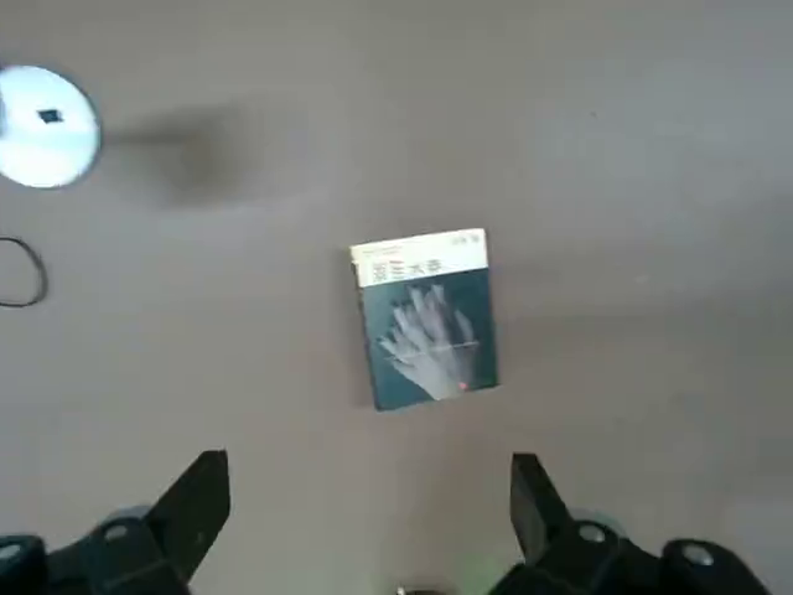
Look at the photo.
[INFO] the book width across: 163 mm
[INFO] the book depth estimate: 594 mm
